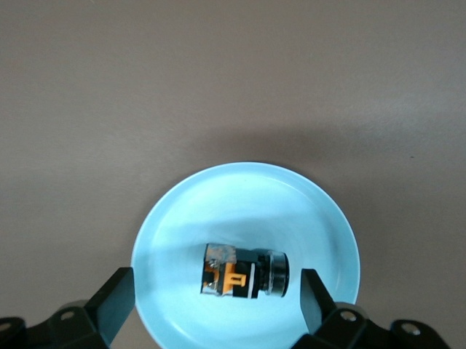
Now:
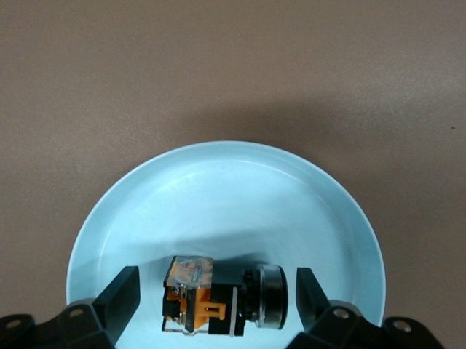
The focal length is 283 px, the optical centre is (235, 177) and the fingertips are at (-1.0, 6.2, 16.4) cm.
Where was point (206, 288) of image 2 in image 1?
[233, 263]
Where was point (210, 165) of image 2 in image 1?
[235, 178]
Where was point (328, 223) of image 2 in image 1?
[320, 224]
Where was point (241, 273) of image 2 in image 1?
[256, 256]
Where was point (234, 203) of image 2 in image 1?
[251, 206]
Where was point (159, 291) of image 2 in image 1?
[197, 266]
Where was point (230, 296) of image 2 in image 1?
[249, 269]
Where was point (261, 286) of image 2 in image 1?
[270, 266]
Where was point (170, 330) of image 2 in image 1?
[206, 293]
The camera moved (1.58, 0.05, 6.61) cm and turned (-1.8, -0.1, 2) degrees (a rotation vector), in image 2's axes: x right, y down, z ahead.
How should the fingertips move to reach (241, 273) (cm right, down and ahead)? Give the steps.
Same point in image 1: (256, 256)
Lens distortion: small
Corrected for the turn = (256, 256) rotated by (1.8, 0.1, -2) degrees = (259, 246)
Shift in y = 246 - 273 = -27 px
Pixels from centre = 246 - 177 = 69 px
Depth = (focal length * move down - pixels from centre * move ahead) / shift = (283 * 0.05 - 69 * 6.61) / (-27) = (14.15 - 456.09) / (-27) = -441.94 / (-27) = 16.4 cm
Right of the camera = (x - centre x) * depth / focal length = (241 - 235) * 16.4 / 283 = 0.3 cm
Down from the camera = (y - centre y) * depth / focal length = (273 - 177) * 16.4 / 283 = 5.6 cm
Offset = (right, down, depth) - fingertips = (0.3, 5.6, 16.4) - (-1.0, 6.2, 16.4) = (1.3, -0.6, 0.0) cm
Is that point where the fingertips would close? yes
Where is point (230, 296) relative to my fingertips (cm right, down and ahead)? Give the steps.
Same point in image 1: (249, 269)
Lens distortion: small
Corrected for the turn = (249, 269) rotated by (1.8, 0.1, -2) degrees = (252, 259)
Shift in y = 259 - 296 = -37 px
Pixels from centre = 259 - 177 = 82 px
Depth = (focal length * move down - pixels from centre * move ahead) / shift = (283 * 0.05 - 82 * 6.61) / (-37) = (14.15 - 542.02) / (-37) = -527.87 / (-37) = 14.3 cm
Right of the camera = (x - centre x) * depth / focal length = (230 - 235) * 14.3 / 283 = -0.3 cm
Down from the camera = (y - centre y) * depth / focal length = (296 - 177) * 14.3 / 283 = 6.0 cm
Offset = (right, down, depth) - fingertips = (-0.3, 6.0, 14.3) - (-1.0, 6.2, 16.4) = (0.7, -0.2, -2.1) cm
Is that point where the fingertips would close? yes
